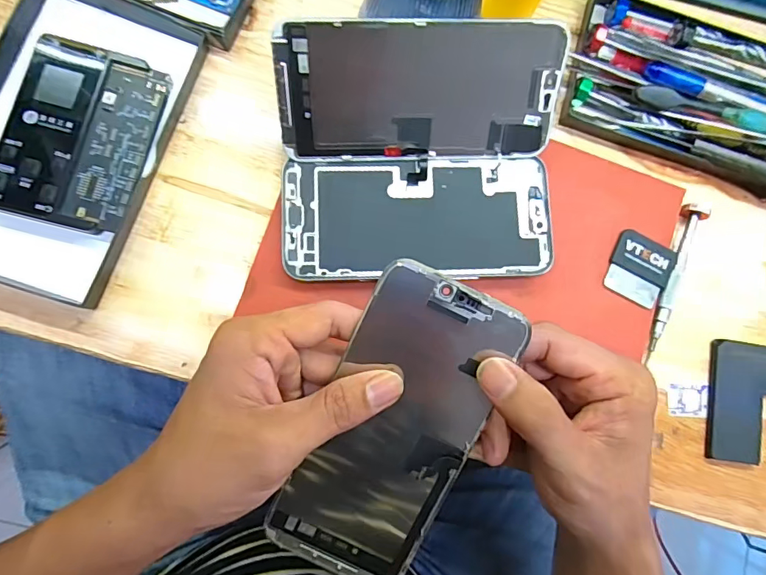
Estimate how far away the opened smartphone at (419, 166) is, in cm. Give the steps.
Edge pixels: (272, 58), (566, 58)
Real span across the line of sight ≈ 17.0 cm
Span in pixels = 566 - 272 = 294 px
Focal length ≈ 460 px
Depth = focal length * real span / span in pixels = 460 * 17.0 / 294 = 26.6 cm
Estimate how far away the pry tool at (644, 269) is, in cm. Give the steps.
Edge pixels: (611, 254), (667, 284)
Real span across the line of sight ≈ 4.1 cm
Span in pixels = sqrt((667 - 611)^2 + (284 - 254)^2) = 64 px
Depth = focal length * real span / span in pixels = 460 * 4.1 / 64 = 29.5 cm
